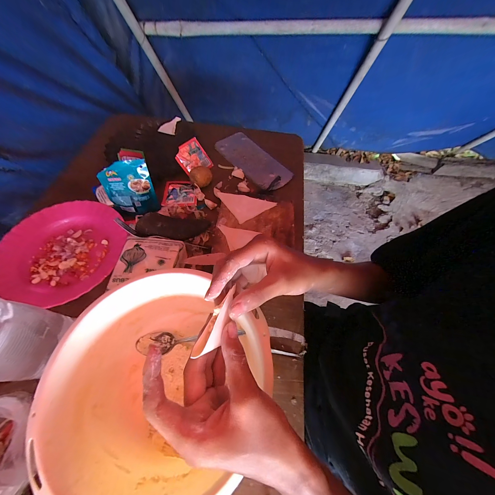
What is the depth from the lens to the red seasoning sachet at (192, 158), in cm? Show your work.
Edge pixels: (190, 139), (210, 168)
Real size parallel to the image plane ≈ 8.8 cm
Size in pixels = sqrt((210 - 190)^2 + (168 - 139)^2) = 35 px
Focal length ≈ 210 px
Distance = focal length * real size / size in pixels = 210 * 8.8 / 35 = 52.8 cm
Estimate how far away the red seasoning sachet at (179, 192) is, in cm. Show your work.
Edge pixels: (163, 197), (197, 197)
Real size parallel to the image plane ≈ 8.1 cm
Size in pixels = 197 - 163 = 34 px
Distance = focal length * real size / size in pixels = 210 * 8.1 / 34 = 50.0 cm
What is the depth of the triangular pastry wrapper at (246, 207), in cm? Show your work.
Edge pixels: (217, 192), (276, 205)
Real size parallel to the image plane ≈ 13.4 cm
Size in pixels = sqrt((276 - 217)^2 + (205 - 192)^2) = 60 px
Distance = focal length * real size / size in pixels = 210 * 13.4 / 60 = 46.9 cm
